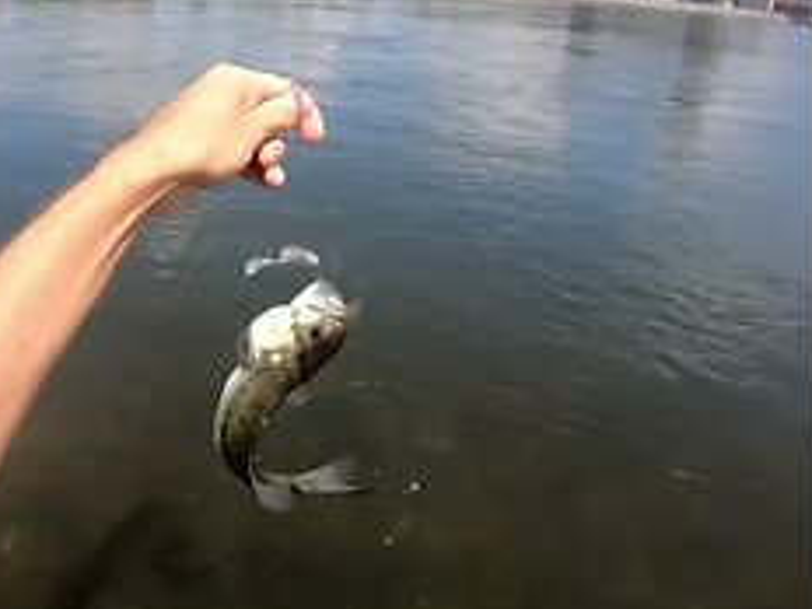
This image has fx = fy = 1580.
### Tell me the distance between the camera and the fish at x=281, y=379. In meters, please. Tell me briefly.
The fish at x=281, y=379 sits about 1.31m away.

